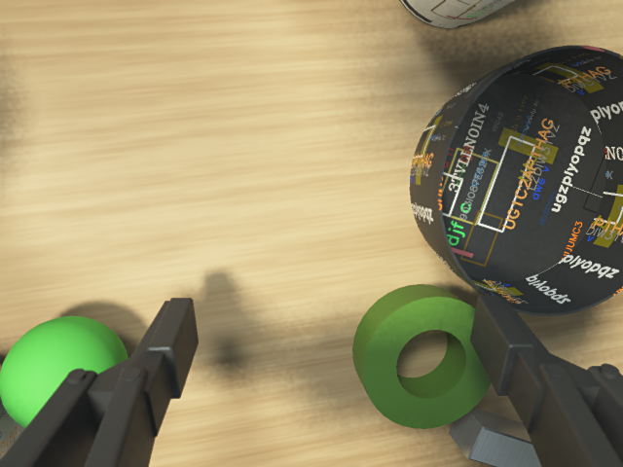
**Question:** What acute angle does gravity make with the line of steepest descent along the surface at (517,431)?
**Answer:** 0°

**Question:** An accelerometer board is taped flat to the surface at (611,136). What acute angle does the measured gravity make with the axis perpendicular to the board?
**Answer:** 81°

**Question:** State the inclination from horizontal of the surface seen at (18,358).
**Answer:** 51°

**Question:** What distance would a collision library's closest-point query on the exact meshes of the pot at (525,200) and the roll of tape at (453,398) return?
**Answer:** 0.8 cm

